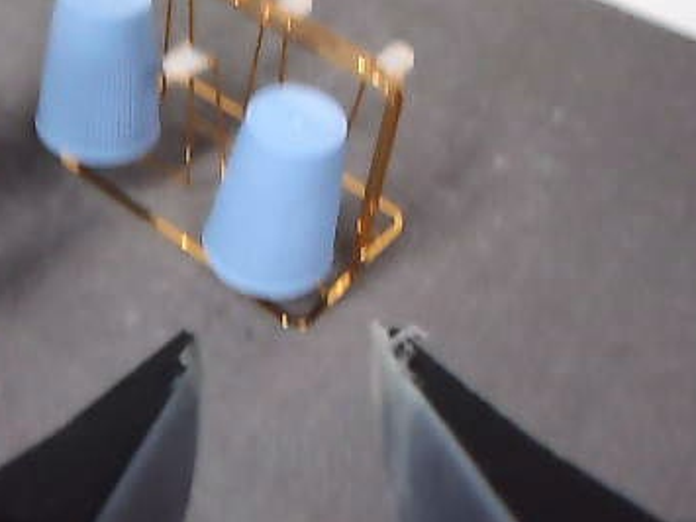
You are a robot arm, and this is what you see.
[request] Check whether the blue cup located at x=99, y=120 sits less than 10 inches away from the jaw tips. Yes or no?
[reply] No.
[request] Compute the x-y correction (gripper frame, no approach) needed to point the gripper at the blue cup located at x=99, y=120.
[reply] Left: 4.9 inches, then down: 3.6 inches.
